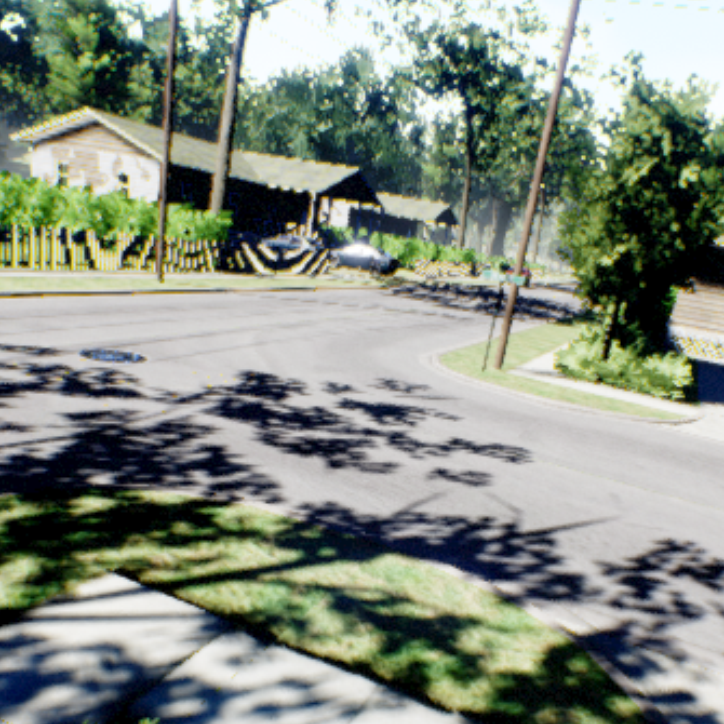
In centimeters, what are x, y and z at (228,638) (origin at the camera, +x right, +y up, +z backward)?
(-92, -191, -458)

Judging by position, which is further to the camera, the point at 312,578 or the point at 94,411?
the point at 94,411

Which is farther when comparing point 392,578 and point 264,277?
point 264,277

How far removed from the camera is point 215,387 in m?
11.5

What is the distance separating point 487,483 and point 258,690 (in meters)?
5.36

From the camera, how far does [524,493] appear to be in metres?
8.68

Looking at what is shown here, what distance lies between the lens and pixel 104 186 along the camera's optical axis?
46044 mm

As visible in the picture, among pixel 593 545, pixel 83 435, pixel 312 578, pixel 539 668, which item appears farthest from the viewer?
pixel 83 435

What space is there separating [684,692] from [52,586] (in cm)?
471

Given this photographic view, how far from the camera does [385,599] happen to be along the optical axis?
5.38 m

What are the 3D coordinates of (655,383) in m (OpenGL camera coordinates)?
(7.27, -0.59, -16.84)

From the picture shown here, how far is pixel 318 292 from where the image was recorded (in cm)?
2944

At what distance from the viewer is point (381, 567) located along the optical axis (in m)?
5.93

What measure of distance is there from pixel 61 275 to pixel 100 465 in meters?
15.4

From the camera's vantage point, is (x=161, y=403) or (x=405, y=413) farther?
(x=405, y=413)

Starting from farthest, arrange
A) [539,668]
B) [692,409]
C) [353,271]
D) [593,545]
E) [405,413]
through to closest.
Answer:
[353,271], [692,409], [405,413], [593,545], [539,668]

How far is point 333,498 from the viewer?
7621 millimetres

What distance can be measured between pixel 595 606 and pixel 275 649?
3.06 meters

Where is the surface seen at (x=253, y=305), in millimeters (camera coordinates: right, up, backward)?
(-3333, 1608, -22289)

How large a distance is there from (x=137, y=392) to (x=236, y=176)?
41.0 metres

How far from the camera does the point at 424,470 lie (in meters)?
9.05

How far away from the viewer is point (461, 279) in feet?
184

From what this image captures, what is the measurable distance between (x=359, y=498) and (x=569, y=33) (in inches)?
498
